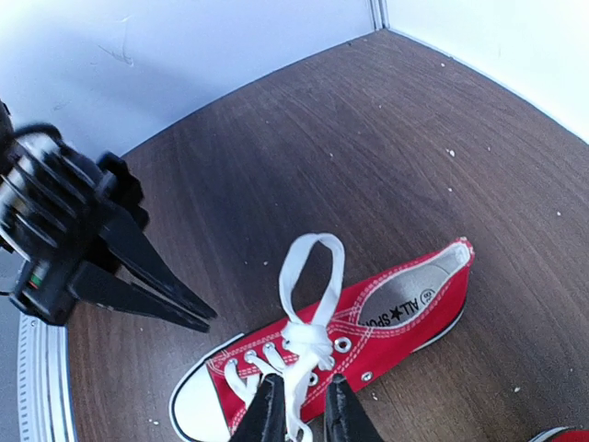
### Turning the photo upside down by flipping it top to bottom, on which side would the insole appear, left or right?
right

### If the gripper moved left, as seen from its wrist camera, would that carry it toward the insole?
no

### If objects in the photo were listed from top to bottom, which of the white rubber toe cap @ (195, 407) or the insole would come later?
the white rubber toe cap

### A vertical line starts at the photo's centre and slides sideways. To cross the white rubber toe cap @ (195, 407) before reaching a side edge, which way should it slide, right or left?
left

